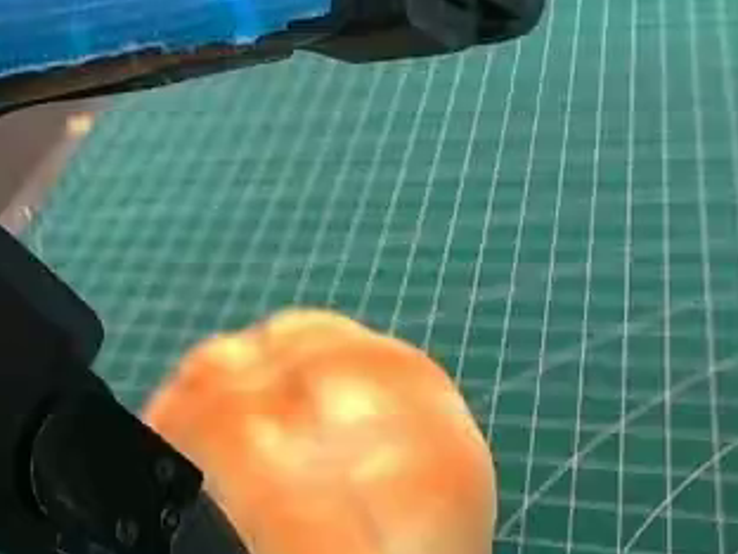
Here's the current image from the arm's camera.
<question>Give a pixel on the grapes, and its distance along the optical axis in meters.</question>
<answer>I don't see any grapes in this image.</answer>
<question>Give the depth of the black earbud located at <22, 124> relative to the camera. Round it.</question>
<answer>I don't see the black earbud anywhere in the frame.</answer>
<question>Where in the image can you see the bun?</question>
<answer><320, 512></answer>
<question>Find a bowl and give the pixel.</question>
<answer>I can't tell, because I don't see any bowl.</answer>
